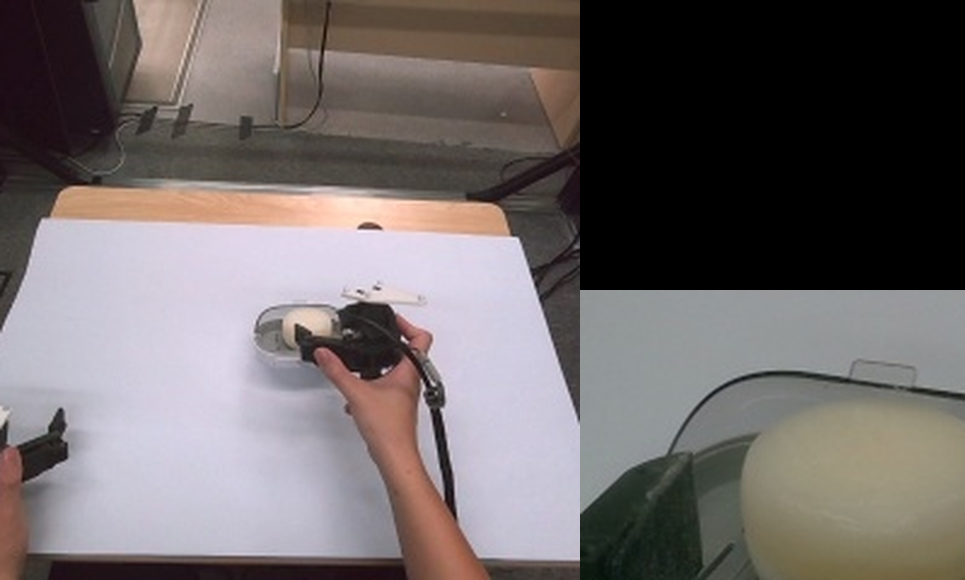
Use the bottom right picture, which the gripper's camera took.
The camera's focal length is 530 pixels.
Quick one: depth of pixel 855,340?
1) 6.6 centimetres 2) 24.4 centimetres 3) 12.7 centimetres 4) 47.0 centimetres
2

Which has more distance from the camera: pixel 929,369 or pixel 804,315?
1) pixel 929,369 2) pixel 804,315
2

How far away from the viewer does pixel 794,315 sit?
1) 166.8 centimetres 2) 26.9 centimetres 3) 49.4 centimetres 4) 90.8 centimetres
2

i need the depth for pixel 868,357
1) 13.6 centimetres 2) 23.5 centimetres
2

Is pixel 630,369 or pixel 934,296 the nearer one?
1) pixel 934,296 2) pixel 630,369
1

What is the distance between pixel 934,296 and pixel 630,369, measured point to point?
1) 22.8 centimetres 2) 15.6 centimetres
2

